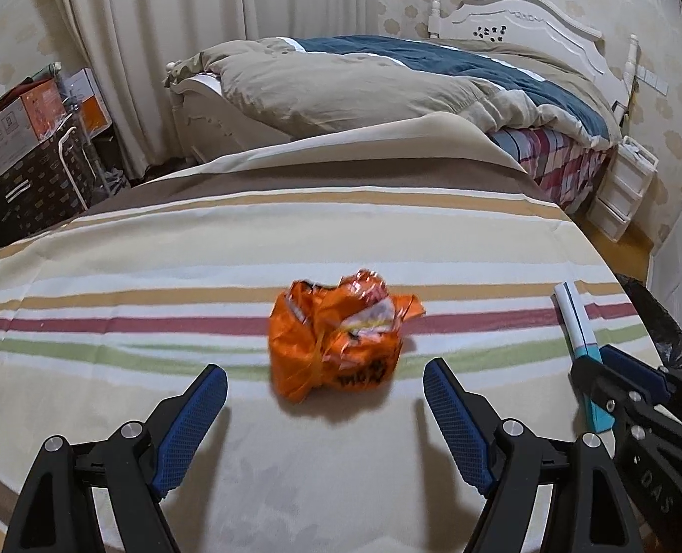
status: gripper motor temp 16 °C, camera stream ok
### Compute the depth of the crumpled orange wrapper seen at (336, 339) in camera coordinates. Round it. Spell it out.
Eleven centimetres.

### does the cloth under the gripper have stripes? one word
Yes

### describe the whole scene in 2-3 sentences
A black gripper with blue pads is open around a crumpled orange wrapper on a striped cloth-covered surface. A white and blue pen-like object lies on the right, partly behind another black arm part. Behind is a bed with rumpled bedding, a small white drawer unit on the right and boxes on the left.

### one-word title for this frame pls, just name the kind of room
Bedroom

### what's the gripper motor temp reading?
The gripper motor temp is 16 °C.

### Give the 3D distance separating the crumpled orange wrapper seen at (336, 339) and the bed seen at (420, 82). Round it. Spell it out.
Thirty-six centimetres.

